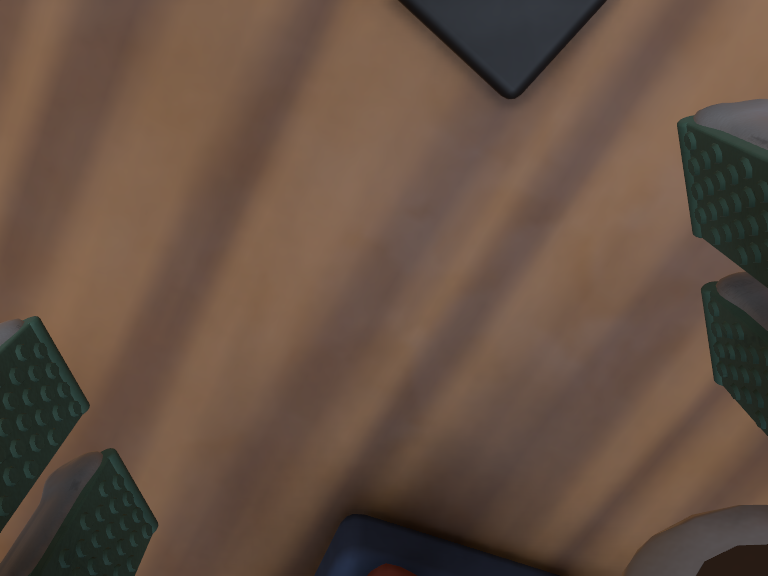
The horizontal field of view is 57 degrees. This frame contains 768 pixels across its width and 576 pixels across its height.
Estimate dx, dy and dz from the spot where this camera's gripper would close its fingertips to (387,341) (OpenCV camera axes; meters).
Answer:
(0.001, 0.007, 0.104)

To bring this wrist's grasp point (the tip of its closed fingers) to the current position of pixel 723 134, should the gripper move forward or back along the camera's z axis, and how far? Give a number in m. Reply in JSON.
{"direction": "back", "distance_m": 0.029}

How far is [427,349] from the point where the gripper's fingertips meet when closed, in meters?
0.107

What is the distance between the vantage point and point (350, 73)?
7.77 inches

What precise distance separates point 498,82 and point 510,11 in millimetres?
18

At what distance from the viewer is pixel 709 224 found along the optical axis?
0.112 m

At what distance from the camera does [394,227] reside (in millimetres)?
216

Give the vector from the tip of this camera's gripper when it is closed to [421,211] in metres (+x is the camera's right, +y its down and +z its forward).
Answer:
(0.011, -0.034, 0.085)

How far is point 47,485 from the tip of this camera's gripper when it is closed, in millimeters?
67

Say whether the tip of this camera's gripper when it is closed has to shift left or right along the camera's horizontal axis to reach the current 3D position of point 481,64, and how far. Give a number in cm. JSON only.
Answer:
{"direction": "right", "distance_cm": 2.6}

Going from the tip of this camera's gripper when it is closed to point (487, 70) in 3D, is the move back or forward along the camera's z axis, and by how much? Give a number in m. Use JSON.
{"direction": "forward", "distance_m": 0.061}

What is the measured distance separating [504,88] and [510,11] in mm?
19

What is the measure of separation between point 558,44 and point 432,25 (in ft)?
0.111

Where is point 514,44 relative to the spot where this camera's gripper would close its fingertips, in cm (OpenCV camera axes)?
(3.4, -7.5, 5.8)

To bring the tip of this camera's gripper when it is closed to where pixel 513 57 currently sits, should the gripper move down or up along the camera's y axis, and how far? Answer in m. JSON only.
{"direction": "up", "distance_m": 0.072}

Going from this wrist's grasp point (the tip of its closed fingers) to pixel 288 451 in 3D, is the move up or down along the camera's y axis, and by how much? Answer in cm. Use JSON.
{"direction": "down", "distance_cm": 4.7}

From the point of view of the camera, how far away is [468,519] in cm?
26.4

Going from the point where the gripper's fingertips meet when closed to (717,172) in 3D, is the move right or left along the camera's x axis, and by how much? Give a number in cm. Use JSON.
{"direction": "right", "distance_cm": 4.8}

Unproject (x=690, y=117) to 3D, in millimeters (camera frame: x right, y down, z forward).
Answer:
(48, -27, 111)

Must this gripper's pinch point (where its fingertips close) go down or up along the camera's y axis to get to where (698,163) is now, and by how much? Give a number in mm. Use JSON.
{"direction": "up", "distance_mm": 30}
